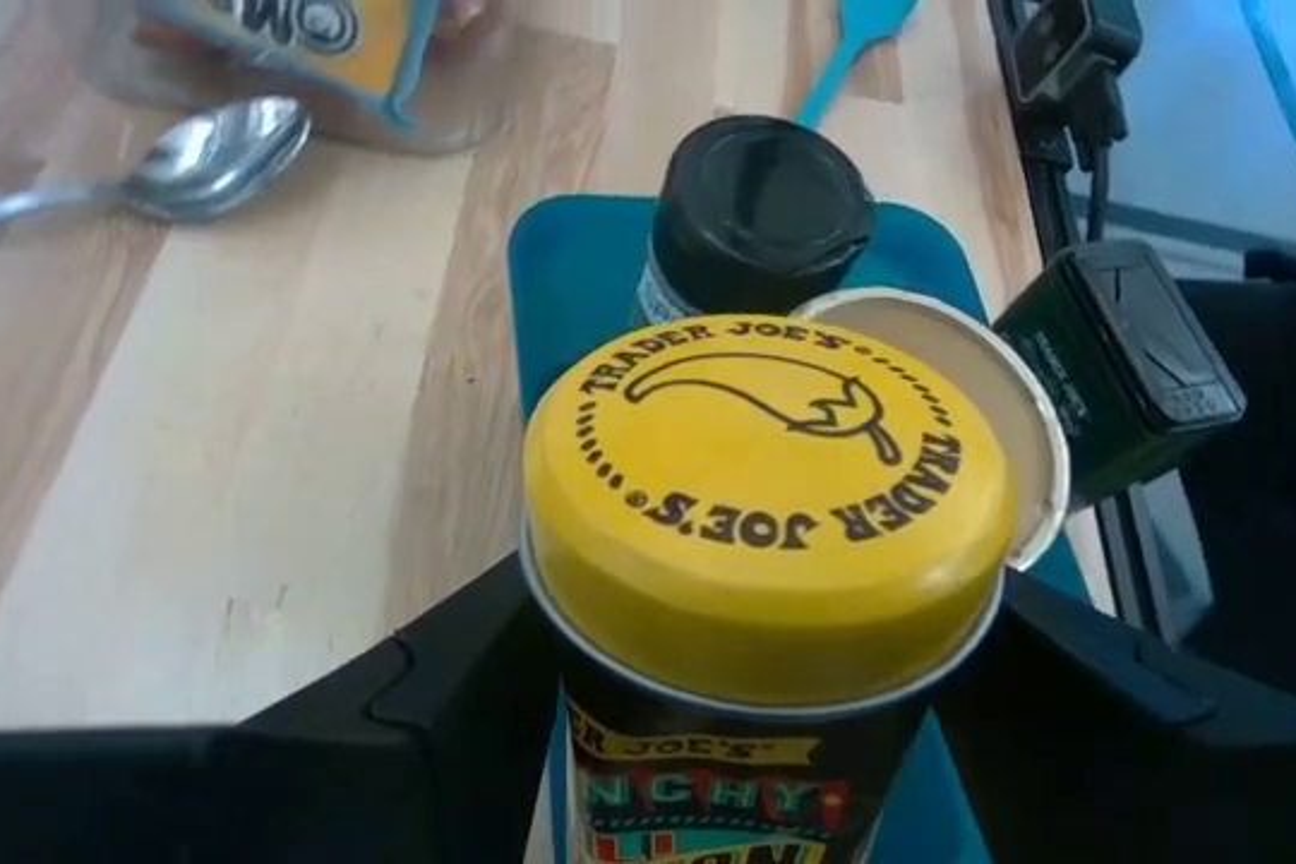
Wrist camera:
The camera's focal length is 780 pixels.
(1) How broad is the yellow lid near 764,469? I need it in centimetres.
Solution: 4.4 cm.
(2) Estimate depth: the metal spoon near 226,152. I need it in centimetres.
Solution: 24.6 cm.
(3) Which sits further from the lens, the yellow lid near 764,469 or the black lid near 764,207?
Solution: The black lid.
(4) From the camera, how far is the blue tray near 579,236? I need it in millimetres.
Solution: 214 mm.
